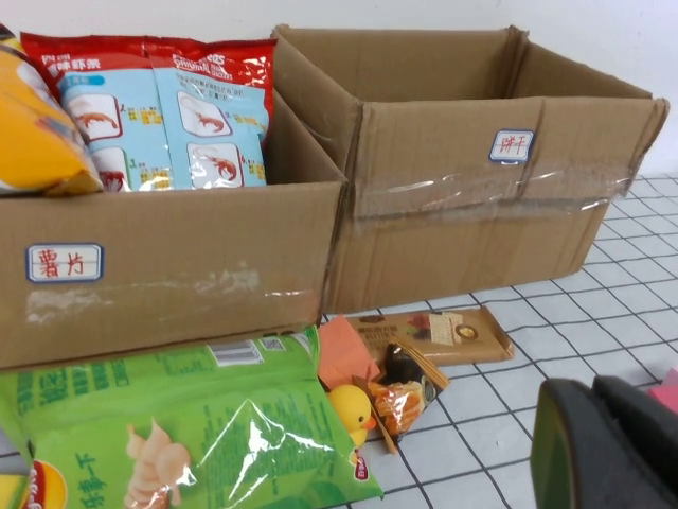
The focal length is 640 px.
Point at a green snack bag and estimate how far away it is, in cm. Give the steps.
Pixel: (225, 426)
Edges: (29, 461), (335, 414)
Apparent size = √((335 − 29)² + (461 − 414)²) = 310 px
Actual size ≈ 15.7 cm
Depth = focal length × actual size / apparent size = 640 × 15.7 / 310 = 32.4 cm
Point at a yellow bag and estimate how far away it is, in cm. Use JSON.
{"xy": [43, 148], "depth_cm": 30.9}
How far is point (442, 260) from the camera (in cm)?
53.6
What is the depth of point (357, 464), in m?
0.357
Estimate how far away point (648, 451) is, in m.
0.088
